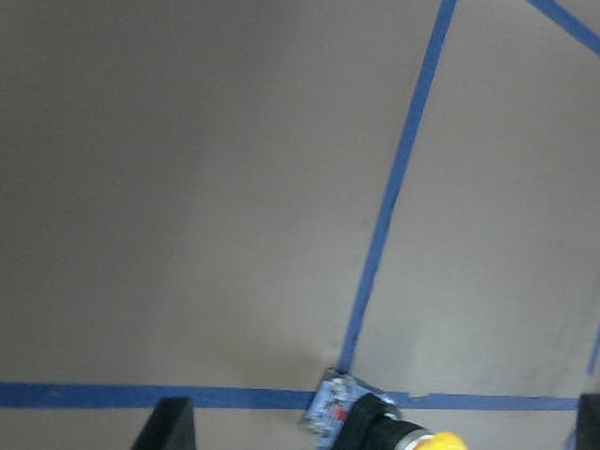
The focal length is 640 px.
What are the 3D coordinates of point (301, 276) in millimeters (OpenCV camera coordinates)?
(1, 24, 299)

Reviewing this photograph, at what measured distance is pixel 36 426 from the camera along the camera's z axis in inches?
9.63

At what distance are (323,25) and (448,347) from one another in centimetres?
19.7

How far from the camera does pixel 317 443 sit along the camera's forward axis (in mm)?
324

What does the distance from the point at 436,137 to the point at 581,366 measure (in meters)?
0.24

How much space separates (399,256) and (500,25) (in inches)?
5.29

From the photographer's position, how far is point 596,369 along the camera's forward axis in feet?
1.53

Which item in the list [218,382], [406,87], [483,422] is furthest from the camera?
[483,422]

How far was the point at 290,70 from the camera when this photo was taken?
274 mm

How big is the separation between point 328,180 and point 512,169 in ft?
0.43

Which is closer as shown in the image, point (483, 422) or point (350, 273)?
point (350, 273)

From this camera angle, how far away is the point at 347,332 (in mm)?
321

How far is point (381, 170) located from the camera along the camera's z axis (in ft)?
1.03

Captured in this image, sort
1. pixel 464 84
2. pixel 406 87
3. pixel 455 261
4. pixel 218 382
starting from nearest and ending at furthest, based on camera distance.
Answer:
pixel 218 382, pixel 406 87, pixel 464 84, pixel 455 261

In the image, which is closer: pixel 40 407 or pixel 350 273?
pixel 40 407

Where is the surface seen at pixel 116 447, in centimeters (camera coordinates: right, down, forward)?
(-7.6, 9.2, 26.4)

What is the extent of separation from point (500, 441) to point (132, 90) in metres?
0.33

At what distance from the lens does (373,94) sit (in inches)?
11.84

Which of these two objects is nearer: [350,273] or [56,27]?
[56,27]

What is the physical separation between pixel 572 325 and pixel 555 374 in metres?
0.04

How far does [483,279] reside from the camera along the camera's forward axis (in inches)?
14.66

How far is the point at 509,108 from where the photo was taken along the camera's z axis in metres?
0.35

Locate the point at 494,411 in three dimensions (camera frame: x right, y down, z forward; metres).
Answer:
(0.127, 0.122, 0.405)
